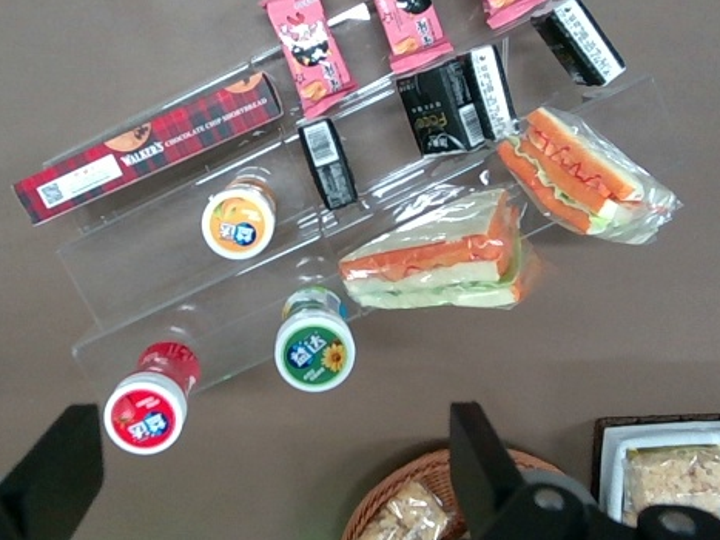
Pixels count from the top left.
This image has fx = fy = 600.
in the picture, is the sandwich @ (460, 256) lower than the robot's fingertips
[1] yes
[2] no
2
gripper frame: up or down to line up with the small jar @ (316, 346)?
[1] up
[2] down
2
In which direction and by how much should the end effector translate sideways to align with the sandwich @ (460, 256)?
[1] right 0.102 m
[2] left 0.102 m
1
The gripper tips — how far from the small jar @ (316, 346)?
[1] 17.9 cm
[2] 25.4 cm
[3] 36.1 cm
2
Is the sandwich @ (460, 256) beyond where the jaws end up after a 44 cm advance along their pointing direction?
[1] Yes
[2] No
2
